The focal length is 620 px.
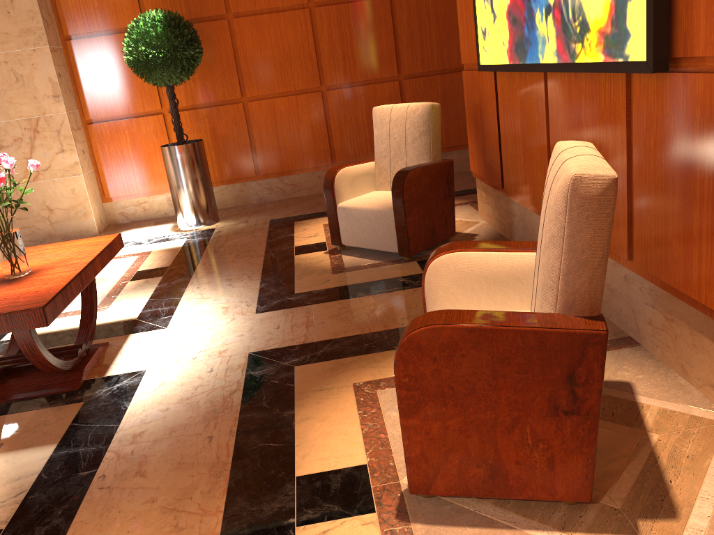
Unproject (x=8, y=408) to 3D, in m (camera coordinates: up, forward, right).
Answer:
(-0.76, 2.82, -1.59)

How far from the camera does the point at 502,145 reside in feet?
12.8

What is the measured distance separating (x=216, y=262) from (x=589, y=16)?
314 cm

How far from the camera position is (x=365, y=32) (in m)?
6.16

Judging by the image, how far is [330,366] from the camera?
9.15ft

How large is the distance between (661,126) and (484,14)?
1.81 meters

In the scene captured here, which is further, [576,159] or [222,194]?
[222,194]

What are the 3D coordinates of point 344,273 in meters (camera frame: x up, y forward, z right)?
(-0.20, 3.99, -0.08)

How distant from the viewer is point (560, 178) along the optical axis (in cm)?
166

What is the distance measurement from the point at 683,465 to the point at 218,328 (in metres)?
2.33

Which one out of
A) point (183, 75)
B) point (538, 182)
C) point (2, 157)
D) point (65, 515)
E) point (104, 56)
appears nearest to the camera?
point (65, 515)

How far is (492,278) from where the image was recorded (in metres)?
2.22

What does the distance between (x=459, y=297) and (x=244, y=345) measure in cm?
132

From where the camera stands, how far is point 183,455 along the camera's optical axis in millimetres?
2276

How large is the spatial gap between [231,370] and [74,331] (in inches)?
51.8

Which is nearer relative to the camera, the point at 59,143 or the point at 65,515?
the point at 65,515

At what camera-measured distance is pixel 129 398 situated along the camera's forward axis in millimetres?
2752

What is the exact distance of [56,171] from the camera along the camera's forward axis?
19.4 feet

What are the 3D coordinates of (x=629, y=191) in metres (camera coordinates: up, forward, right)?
(0.20, 2.45, 1.08)

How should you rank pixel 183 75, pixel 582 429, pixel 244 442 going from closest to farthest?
pixel 582 429 < pixel 244 442 < pixel 183 75

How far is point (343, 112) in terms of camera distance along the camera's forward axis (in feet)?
20.8

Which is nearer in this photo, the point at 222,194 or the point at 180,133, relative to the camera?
the point at 180,133

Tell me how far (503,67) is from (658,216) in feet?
4.99
